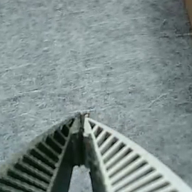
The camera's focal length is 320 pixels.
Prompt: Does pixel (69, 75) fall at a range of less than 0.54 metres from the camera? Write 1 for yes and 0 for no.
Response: 1

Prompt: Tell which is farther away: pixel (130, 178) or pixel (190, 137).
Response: pixel (190, 137)

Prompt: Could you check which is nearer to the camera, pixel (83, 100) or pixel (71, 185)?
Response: pixel (71, 185)

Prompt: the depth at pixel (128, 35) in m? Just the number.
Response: 0.250

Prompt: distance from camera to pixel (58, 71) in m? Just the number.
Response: 0.233

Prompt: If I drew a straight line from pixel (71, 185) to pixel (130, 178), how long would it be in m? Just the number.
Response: 0.102

